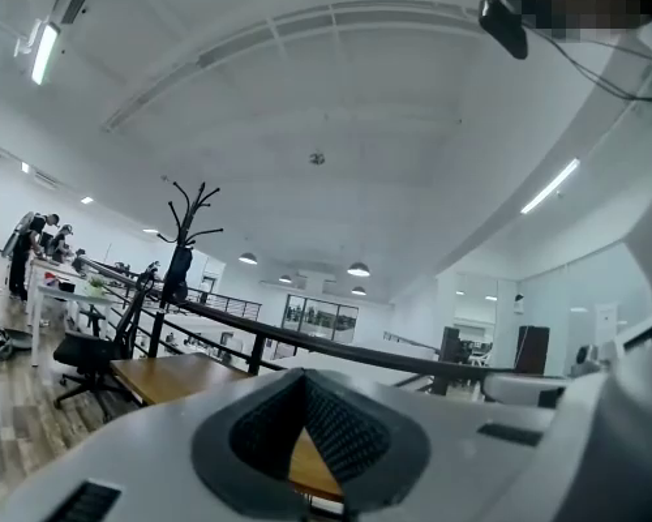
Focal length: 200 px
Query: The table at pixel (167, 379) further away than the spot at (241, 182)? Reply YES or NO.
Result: NO.
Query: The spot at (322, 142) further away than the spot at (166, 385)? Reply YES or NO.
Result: YES.
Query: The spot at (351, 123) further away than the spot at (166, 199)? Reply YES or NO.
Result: NO.
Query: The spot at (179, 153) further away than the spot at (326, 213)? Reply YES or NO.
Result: NO.
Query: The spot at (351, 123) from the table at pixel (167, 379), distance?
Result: approx 10.5 feet
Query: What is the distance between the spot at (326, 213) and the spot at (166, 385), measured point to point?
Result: They're about 15.1 feet apart.
